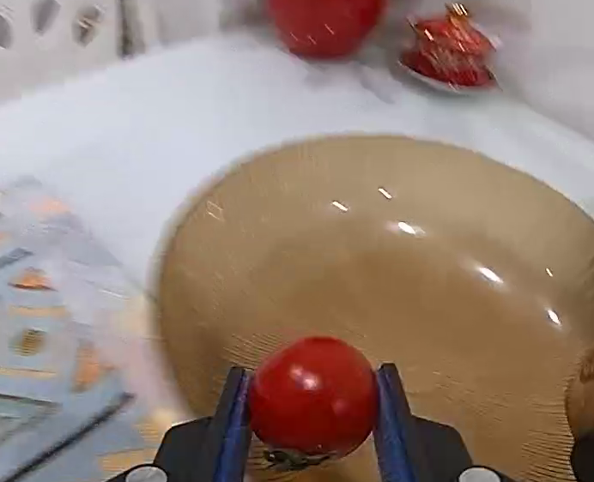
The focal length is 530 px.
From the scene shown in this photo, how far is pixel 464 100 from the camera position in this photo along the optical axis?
58.9cm

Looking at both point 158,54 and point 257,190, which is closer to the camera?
point 257,190

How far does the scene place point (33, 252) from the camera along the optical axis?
30.6 centimetres

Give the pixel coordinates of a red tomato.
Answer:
[312,408]

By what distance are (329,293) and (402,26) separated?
507mm

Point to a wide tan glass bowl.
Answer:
(396, 252)

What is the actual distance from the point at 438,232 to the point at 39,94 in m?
0.431

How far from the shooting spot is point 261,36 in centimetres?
67.3

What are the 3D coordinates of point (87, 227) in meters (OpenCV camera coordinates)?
(-0.146, -0.010, 0.350)

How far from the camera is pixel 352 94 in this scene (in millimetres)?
562

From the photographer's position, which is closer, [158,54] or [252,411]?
[252,411]

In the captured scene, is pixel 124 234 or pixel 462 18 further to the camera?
pixel 462 18

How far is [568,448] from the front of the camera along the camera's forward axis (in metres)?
0.236

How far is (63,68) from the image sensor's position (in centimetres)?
59.9

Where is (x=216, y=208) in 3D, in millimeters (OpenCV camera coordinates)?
(-43, -17, 282)

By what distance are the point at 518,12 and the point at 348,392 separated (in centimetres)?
60.8

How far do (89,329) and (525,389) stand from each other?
248 millimetres

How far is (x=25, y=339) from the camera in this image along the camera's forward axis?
260mm

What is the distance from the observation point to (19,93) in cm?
56.7
